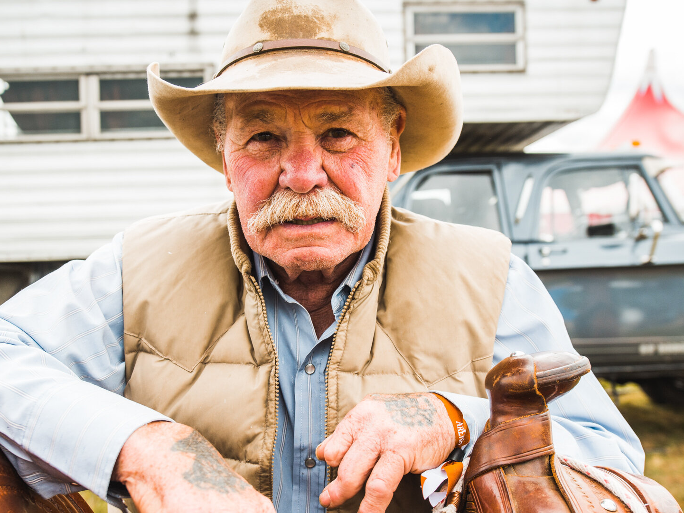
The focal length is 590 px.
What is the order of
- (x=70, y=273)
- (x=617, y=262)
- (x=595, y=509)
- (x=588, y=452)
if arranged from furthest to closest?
(x=617, y=262), (x=70, y=273), (x=588, y=452), (x=595, y=509)

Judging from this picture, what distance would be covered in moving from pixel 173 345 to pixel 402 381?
1.70ft

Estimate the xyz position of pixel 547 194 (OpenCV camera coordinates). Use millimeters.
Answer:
(1474, -438, 4353)

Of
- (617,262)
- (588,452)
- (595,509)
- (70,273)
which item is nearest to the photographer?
(595,509)

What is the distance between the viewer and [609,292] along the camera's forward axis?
421 cm

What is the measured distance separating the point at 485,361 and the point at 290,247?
20.1 inches

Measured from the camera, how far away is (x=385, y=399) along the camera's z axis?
1.02 metres

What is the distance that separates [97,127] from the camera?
480 cm

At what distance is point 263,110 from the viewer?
4.30 feet

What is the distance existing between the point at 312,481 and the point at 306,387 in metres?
0.20

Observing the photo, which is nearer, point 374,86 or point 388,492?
point 388,492

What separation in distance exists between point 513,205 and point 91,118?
3372 millimetres

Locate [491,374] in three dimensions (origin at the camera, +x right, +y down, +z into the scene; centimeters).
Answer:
(22, 18, 88)

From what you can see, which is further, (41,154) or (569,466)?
(41,154)

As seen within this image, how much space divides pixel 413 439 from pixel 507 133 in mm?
4665

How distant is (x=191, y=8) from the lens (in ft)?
15.8

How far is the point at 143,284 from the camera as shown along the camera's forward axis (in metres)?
1.36

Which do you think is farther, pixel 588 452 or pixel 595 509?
pixel 588 452

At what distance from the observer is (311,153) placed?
1.31 meters

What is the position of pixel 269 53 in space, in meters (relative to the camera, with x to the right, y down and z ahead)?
(-0.16, -0.45, 1.35)

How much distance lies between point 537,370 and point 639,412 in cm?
539

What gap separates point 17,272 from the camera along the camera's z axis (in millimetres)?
4884

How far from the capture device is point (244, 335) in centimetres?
130
